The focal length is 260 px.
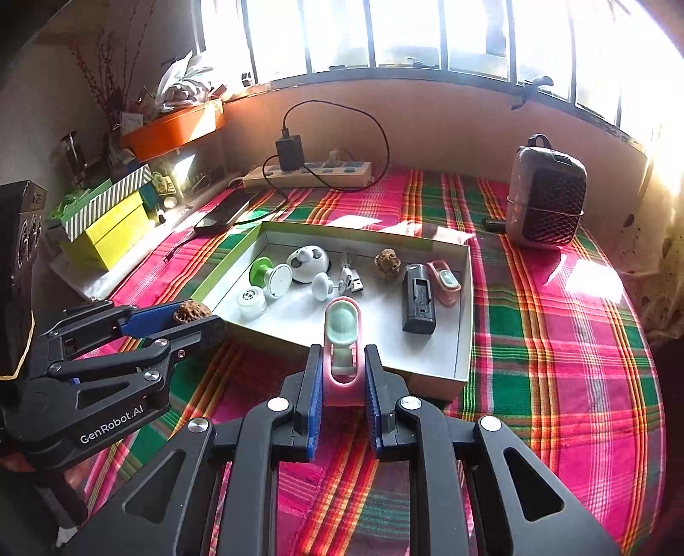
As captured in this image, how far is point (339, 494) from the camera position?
0.424ft

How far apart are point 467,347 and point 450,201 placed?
0.962 ft

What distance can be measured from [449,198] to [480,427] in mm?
401

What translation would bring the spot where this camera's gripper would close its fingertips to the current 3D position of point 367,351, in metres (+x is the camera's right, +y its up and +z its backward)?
(0.011, 0.009, 0.020)

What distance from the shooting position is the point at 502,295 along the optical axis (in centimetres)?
22.9

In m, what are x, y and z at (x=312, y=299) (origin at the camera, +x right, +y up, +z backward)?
(-0.027, -0.012, -0.252)

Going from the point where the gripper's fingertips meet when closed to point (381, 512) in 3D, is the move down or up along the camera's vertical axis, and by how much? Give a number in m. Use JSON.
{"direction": "down", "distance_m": 0.103}

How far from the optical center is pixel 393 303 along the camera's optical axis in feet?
0.782

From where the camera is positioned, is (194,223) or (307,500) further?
(194,223)

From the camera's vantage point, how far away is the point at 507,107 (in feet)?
1.085

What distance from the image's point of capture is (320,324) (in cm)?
22.9

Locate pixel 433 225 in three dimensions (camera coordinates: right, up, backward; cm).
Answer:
(12.3, 8.1, -32.5)

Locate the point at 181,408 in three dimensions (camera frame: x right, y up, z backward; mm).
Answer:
(-136, -103, -177)

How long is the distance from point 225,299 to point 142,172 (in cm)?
38.0

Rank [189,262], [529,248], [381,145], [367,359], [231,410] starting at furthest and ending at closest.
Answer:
[381,145], [189,262], [529,248], [231,410], [367,359]

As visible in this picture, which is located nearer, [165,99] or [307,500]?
[307,500]

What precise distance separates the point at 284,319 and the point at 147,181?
0.447 metres

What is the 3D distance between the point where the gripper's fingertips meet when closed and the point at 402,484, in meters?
0.098

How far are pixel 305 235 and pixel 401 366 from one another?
0.182 m

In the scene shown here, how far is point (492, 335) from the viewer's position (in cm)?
20.2

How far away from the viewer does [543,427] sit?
0.133 metres

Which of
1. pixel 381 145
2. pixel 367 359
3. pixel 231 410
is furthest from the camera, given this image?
pixel 381 145

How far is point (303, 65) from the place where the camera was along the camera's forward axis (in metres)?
0.437

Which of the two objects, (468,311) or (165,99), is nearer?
(468,311)

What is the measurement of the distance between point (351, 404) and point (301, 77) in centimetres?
59.8

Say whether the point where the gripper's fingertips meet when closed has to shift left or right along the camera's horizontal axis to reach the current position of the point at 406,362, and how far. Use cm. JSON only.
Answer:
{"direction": "right", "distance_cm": 5.1}

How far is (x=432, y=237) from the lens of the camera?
0.308 meters
